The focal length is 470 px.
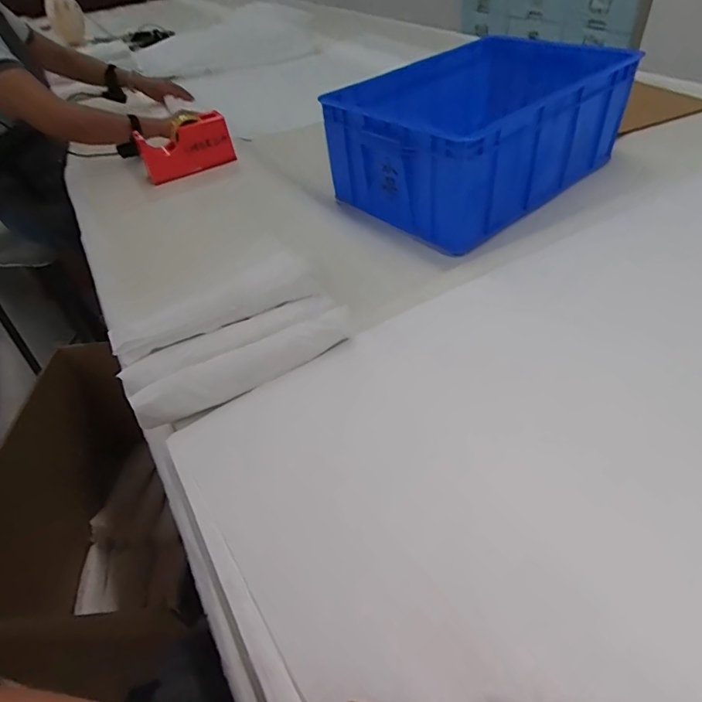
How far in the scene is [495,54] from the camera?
1.030 meters

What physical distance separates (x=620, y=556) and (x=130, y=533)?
107.1cm

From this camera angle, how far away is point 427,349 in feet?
2.216

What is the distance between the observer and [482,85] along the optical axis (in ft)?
3.553

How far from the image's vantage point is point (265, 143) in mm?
1307

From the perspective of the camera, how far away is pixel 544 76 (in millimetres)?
1057

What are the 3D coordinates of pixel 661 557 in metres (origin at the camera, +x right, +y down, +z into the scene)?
(0.362, 0.241, 0.552)

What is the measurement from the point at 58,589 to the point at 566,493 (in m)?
1.207

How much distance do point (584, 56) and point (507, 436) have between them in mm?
882

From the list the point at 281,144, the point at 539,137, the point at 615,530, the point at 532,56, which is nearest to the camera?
the point at 615,530

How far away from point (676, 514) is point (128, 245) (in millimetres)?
1106

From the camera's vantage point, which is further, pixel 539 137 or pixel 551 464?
pixel 539 137

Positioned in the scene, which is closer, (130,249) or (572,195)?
(572,195)

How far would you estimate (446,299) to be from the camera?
69.3cm

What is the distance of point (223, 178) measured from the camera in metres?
1.092

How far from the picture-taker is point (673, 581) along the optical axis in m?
0.533

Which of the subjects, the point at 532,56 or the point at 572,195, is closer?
the point at 572,195

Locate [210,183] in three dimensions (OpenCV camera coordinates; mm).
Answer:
(-320, -382, 1081)

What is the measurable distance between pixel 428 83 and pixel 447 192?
0.374 metres

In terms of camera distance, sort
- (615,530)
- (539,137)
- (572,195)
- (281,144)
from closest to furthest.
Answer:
(615,530)
(539,137)
(572,195)
(281,144)

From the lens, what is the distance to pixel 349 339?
625 mm

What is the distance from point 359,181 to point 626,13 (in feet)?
6.533

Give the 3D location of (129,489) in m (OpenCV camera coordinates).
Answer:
(-0.540, 0.337, 1.156)
